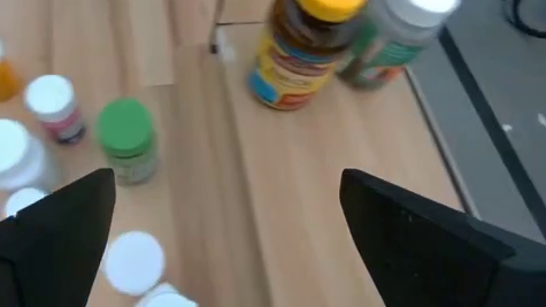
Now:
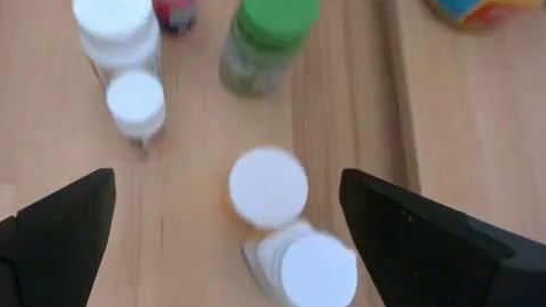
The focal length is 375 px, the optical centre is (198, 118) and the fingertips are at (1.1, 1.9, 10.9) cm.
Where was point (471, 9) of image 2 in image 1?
[277, 99]
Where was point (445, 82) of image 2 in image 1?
[272, 151]
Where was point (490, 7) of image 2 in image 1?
[287, 97]
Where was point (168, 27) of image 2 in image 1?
[60, 141]
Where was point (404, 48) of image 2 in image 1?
[240, 131]
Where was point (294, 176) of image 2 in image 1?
[154, 250]
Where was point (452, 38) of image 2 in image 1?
[274, 117]
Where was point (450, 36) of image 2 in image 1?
[272, 115]
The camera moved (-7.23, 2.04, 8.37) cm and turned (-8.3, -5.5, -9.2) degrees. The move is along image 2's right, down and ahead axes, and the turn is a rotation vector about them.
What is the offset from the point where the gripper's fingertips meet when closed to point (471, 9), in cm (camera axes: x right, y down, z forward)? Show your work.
In image 1: (277, 99)
Lens distortion: small
With the camera's turn undone = (277, 99) rotated by (8.3, 5.5, 9.2) degrees = (324, 59)
Parallax in x = 324 - 471 = -147 px
Pixels from centre = 324 - 198 = 126 px
Depth = (focal length * move right - pixels from centre * move ahead) / parallax = (375 * (-7.23) - 126 * 8.37) / (-147) = (-2711.25 - 1054.62) / (-147) = -3765.87 / (-147) = 25.6 cm
Right of the camera ≈ 18.9 cm
Down from the camera ≈ -7.5 cm
From the fingertips = (right, down, depth) - fingertips = (18.9, -7.5, 25.6) - (1.1, 1.9, 10.9) = (17.8, -9.4, 14.7) cm
Between the fingers? no
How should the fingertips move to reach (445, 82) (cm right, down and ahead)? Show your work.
In image 1: (272, 151)
Lens distortion: small
With the camera's turn undone = (272, 151) rotated by (8.3, 5.5, 9.2) degrees = (308, 111)
Parallax in x = 308 - 445 = -137 px
Pixels from centre = 308 - 198 = 110 px
Depth = (focal length * move right - pixels from centre * move ahead) / parallax = (375 * (-7.23) - 110 * 8.37) / (-137) = (-2711.25 - 920.7) / (-137) = -3631.95 / (-137) = 26.5 cm
Right of the camera ≈ 17.7 cm
Down from the camera ≈ -2.6 cm
From the fingertips = (right, down, depth) - fingertips = (17.7, -2.6, 26.5) - (1.1, 1.9, 10.9) = (16.6, -4.5, 15.6) cm
Between the fingers? no
